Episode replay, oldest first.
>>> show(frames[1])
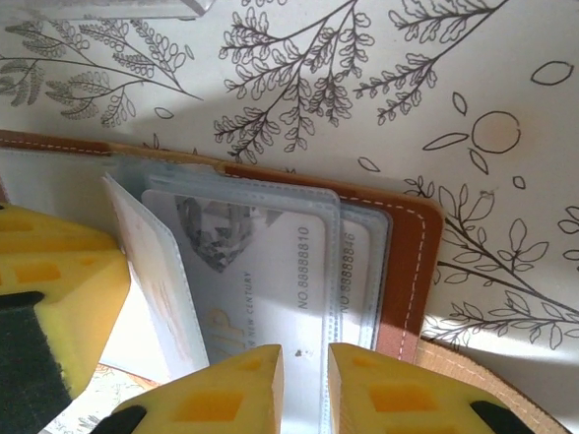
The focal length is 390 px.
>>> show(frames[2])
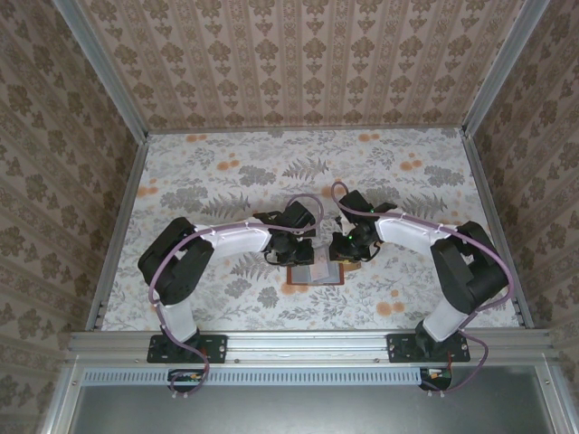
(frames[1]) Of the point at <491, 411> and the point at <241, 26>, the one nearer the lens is the point at <491, 411>.
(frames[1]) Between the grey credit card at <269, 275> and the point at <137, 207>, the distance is 39 mm.
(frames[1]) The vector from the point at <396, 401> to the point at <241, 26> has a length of 88 mm.
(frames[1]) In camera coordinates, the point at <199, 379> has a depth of 74 mm.
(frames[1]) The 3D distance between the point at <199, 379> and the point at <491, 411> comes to 51 mm.
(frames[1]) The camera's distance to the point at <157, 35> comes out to 102 mm.
